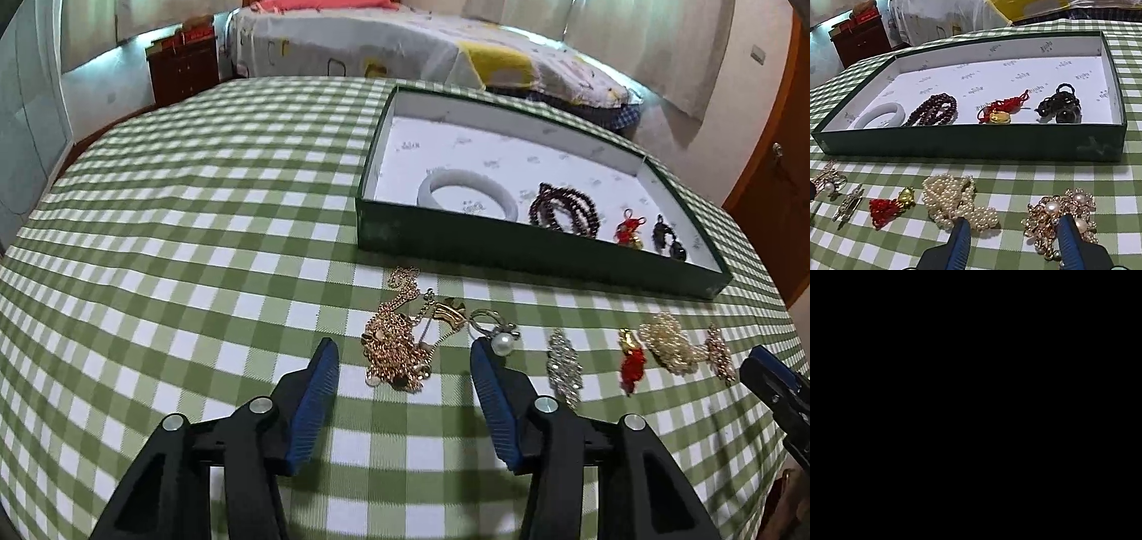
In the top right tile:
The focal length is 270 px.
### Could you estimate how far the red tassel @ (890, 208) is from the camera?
Roughly 8 inches

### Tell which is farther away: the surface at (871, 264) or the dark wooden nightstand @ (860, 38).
The dark wooden nightstand @ (860, 38)

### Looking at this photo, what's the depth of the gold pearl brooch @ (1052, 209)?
Roughly 6 inches

